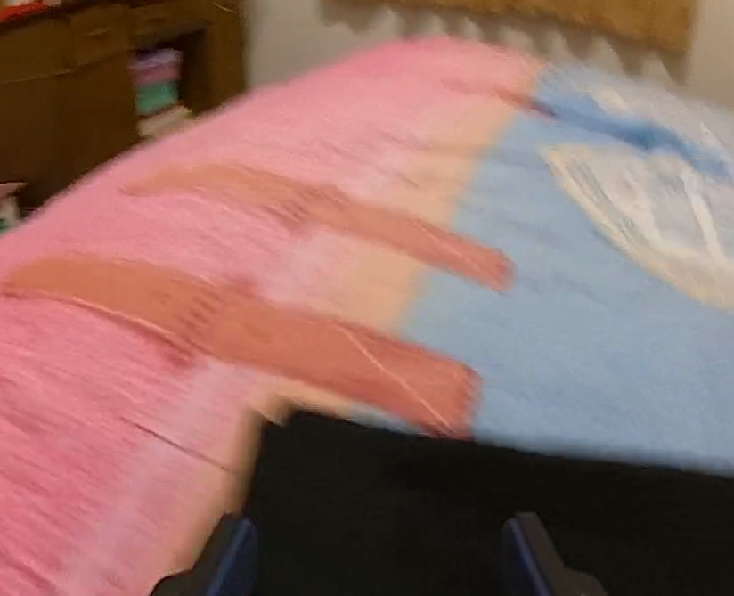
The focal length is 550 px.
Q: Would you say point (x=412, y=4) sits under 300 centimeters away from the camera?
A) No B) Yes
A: B)
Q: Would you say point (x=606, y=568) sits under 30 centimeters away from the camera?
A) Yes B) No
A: A)
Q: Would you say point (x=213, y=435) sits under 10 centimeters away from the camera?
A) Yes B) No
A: B)
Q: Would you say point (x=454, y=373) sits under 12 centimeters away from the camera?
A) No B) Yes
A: A)
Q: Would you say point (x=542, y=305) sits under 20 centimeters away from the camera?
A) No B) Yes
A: A)
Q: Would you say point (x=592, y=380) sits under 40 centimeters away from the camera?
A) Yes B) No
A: A)
